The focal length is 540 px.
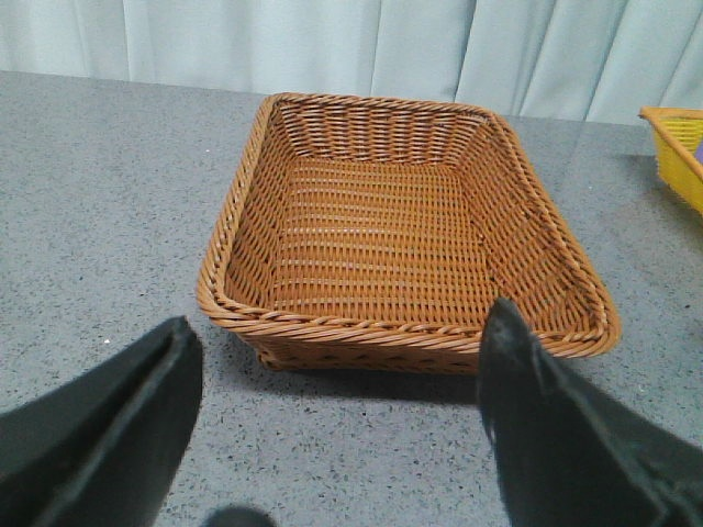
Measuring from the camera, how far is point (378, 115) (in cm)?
55.8

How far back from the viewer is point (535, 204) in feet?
1.371

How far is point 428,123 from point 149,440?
513 millimetres

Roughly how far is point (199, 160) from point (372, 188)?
7.24 inches

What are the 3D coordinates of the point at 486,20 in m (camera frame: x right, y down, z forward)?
(0.168, -0.276, 0.683)

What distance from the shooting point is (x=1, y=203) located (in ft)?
1.519

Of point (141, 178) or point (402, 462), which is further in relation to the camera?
point (141, 178)

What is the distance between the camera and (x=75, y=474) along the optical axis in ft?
0.226

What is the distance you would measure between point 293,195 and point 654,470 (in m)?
0.449

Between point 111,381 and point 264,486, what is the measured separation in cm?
22.6

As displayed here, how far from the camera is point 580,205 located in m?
0.561

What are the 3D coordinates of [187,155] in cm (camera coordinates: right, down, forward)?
(-17.3, -8.8, 56.8)

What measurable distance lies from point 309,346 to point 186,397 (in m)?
0.198

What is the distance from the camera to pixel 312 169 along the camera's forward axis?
21.57 inches

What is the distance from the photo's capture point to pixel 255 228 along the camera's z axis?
395 millimetres

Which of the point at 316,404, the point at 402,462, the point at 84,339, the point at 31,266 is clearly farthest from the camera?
the point at 31,266

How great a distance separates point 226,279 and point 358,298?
11.1 centimetres

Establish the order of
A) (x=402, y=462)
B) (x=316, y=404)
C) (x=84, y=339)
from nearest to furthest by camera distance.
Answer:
(x=402, y=462) < (x=316, y=404) < (x=84, y=339)

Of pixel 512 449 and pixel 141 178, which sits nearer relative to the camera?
pixel 512 449

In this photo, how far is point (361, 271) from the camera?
16.42 inches

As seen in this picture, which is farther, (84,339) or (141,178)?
(141,178)

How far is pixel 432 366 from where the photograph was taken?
332 millimetres

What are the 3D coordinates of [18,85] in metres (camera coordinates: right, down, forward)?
(-0.417, -0.192, 0.677)
